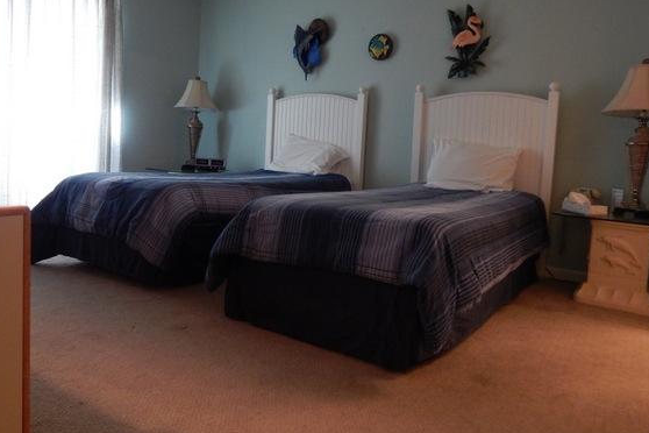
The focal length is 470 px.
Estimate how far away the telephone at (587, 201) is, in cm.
293.9
